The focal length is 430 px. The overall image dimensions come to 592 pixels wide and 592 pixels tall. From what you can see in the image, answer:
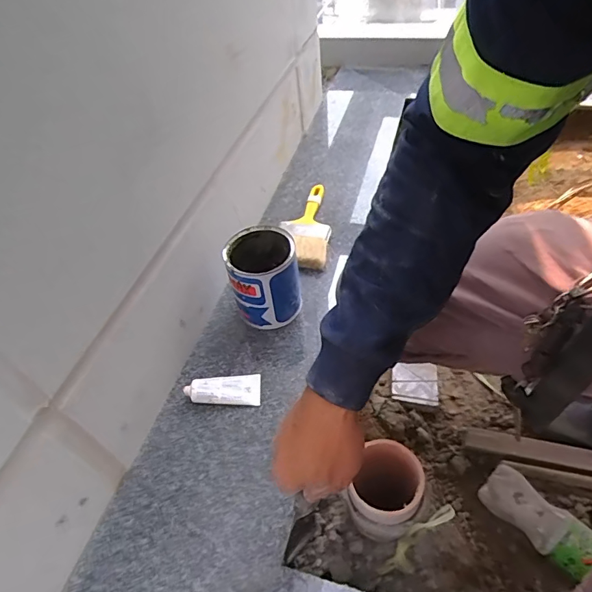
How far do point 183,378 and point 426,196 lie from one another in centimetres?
43.7

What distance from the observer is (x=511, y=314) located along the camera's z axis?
41.1 cm

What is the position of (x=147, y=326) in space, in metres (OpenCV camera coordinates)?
(-0.186, 0.039, 0.533)

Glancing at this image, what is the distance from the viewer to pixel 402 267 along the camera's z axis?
322 millimetres

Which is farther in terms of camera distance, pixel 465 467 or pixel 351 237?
pixel 351 237

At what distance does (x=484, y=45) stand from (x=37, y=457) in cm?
48.6

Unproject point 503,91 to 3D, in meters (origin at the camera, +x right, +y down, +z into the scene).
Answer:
(0.125, -0.124, 0.257)

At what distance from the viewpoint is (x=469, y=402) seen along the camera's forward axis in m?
0.653

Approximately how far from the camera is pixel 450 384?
679 millimetres

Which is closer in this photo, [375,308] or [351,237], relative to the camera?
[375,308]

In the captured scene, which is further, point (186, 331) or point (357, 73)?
point (357, 73)

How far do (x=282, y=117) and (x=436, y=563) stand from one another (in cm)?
81.7

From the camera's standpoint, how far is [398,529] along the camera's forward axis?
46.3cm

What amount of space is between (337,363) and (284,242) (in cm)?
35.4

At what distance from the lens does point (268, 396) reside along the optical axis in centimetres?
57.5

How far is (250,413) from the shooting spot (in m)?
0.561

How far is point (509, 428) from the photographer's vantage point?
619mm

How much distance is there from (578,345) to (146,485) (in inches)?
19.22

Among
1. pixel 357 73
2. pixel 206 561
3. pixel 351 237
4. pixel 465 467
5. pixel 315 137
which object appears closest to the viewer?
pixel 206 561

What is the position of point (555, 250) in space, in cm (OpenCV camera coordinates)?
(24.0, -4.2, 39.4)

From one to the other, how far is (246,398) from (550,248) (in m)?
0.393

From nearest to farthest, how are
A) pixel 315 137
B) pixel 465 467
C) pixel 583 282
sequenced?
pixel 583 282
pixel 465 467
pixel 315 137

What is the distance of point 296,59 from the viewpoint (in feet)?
3.012
